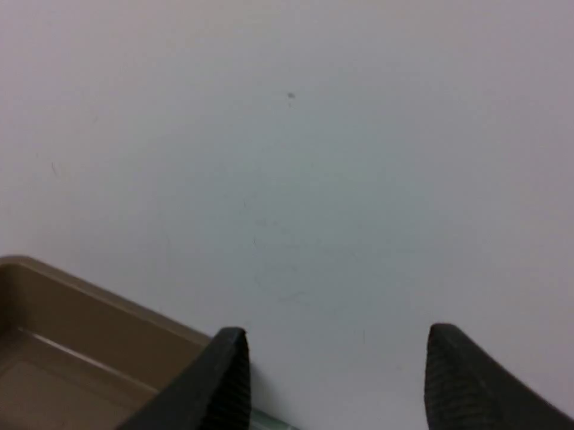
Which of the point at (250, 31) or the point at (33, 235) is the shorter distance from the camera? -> The point at (250, 31)
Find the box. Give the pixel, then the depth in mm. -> (17, 298), 602 millimeters
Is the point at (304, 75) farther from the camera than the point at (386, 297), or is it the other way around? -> The point at (386, 297)
